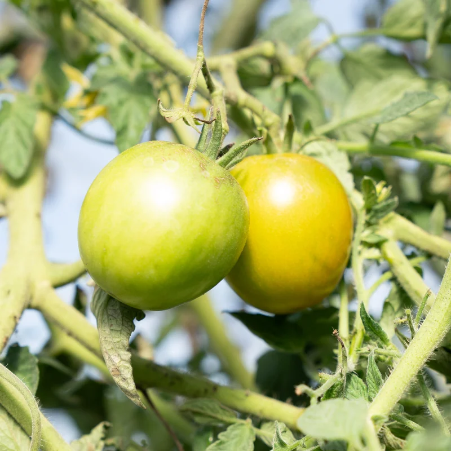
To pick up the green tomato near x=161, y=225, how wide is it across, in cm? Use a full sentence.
Side to side, the width of the green tomato near x=161, y=225 is about 5.7 cm.
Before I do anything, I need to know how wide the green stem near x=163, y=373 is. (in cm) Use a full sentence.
To grasp the green stem near x=163, y=373, the gripper must open about 0.9 cm.
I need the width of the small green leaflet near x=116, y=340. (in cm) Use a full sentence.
The width across the small green leaflet near x=116, y=340 works out to 1.8 cm.
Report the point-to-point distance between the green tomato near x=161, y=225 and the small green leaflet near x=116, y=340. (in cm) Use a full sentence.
Measured in 3D, the distance from the green tomato near x=161, y=225 to the small green leaflet near x=116, y=340 is 5.1 cm.
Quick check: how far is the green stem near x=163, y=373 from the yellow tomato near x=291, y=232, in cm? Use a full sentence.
The direct distance between the green stem near x=163, y=373 and the yellow tomato near x=291, y=232 works out to 8.4 cm.
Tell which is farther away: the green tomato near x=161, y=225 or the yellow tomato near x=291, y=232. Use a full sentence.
Of the two, the green tomato near x=161, y=225 and the yellow tomato near x=291, y=232, the farther is the yellow tomato.
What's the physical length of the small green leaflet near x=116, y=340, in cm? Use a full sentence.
The true length of the small green leaflet near x=116, y=340, not its pixel size, is 4.4 cm.
